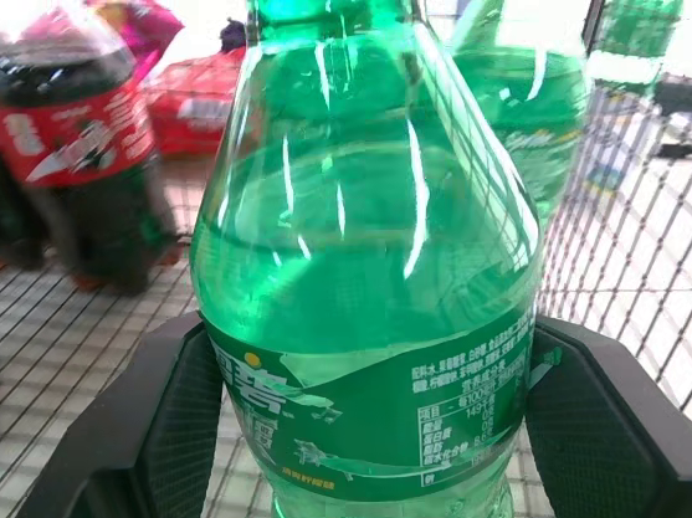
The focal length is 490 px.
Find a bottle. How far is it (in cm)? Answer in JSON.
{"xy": [395, 419], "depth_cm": 6.9}
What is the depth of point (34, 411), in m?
0.21
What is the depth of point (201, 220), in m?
0.08
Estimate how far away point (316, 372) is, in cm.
6.7
